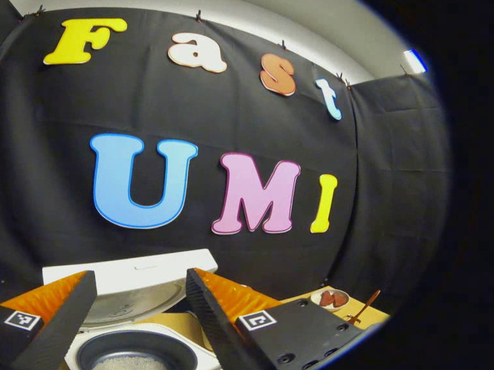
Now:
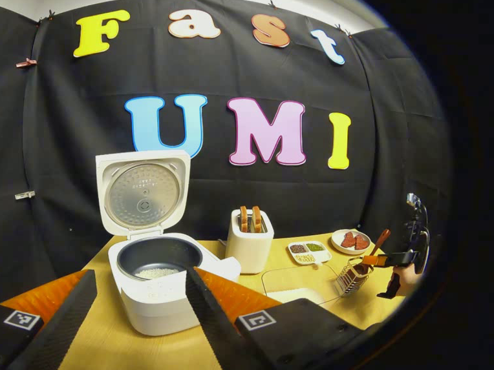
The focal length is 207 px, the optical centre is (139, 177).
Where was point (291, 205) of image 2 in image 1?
[268, 271]
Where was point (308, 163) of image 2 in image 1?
[292, 230]
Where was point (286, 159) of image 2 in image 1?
[273, 227]
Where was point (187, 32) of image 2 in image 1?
[188, 60]
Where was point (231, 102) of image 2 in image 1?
[225, 158]
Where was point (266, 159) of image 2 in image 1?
[252, 228]
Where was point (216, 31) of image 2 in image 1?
[222, 65]
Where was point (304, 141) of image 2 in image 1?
[293, 207]
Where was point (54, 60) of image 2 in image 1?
[19, 63]
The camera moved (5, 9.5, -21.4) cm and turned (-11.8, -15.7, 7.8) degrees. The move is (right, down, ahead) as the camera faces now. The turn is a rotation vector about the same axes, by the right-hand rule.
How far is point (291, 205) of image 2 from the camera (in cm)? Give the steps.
Same point in image 1: (268, 271)
Lens distortion: too large to triangulate
Depth by eye ≈ 68.2 cm
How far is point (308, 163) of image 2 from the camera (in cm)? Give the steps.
Same point in image 1: (292, 230)
Lens distortion: too large to triangulate
Depth by eye ≈ 64.7 cm
